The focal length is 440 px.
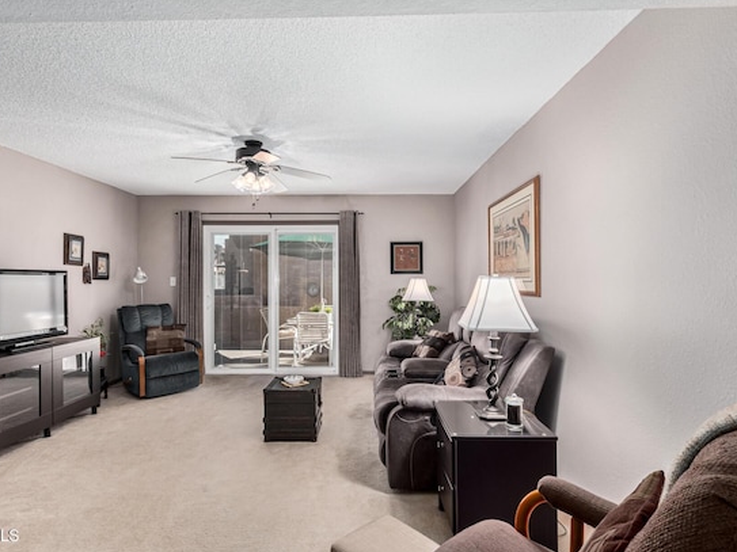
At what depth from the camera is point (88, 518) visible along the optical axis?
2451 millimetres

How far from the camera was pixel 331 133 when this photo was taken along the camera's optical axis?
3636mm

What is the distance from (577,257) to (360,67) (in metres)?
1.68

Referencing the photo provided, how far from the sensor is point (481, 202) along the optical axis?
479cm

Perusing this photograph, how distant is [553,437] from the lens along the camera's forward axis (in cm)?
209

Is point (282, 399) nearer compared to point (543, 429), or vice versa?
point (543, 429)

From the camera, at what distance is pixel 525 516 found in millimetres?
1575

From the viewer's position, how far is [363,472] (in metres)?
3.06

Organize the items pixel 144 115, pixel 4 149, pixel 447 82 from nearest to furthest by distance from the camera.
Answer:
pixel 447 82, pixel 144 115, pixel 4 149

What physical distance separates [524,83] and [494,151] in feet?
4.84

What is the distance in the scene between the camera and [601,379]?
2321 mm

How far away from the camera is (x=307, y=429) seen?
3.63m

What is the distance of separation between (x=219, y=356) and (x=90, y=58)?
4685 mm

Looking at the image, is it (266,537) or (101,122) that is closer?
(266,537)

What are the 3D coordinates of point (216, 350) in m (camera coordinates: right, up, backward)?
(-2.22, -1.09, -6.35)

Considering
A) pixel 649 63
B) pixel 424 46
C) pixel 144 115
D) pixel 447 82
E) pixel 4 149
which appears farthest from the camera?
pixel 4 149

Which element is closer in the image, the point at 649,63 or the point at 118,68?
the point at 649,63

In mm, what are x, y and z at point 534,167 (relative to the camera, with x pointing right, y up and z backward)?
(1209, 796, -3240)

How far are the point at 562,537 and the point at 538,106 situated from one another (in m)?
2.66

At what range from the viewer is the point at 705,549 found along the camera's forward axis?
0.71 m

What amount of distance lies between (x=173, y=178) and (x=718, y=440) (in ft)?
17.8

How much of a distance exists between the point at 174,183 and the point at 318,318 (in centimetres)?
261

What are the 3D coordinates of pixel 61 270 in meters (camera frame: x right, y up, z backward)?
(-3.27, 0.06, -4.58)
